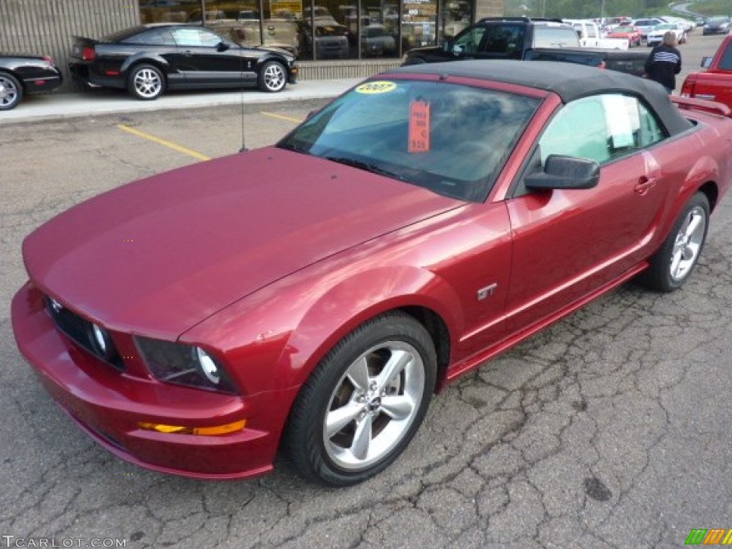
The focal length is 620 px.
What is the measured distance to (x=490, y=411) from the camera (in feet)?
10.00

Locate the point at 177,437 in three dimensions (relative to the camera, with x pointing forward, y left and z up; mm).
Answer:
(2061, 627, -540)

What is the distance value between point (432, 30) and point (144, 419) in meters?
18.3

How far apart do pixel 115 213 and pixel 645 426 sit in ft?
8.79

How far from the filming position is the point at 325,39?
53.2 ft

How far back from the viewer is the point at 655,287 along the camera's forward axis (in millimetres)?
4253

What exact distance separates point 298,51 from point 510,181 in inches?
566

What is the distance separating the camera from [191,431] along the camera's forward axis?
6.73ft

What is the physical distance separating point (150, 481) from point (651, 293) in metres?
3.46

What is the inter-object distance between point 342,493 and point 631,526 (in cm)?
112

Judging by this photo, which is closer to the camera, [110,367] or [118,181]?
[110,367]

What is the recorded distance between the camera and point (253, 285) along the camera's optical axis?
218cm

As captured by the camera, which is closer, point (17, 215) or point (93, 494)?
point (93, 494)

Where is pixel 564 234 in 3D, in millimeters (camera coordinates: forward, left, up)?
(3030, -976, 199)

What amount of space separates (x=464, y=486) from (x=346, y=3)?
15.8m

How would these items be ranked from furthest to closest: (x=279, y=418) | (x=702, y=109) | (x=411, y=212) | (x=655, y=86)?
(x=702, y=109) → (x=655, y=86) → (x=411, y=212) → (x=279, y=418)

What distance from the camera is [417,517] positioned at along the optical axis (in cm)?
240

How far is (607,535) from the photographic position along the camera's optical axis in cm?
233

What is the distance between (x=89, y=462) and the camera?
2.63m

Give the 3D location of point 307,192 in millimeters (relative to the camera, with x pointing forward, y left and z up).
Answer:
(2857, 269, 378)

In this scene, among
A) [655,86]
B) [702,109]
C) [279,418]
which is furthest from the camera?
[702,109]

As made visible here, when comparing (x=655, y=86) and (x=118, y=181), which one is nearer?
(x=655, y=86)

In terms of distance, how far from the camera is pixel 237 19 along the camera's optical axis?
1469 centimetres
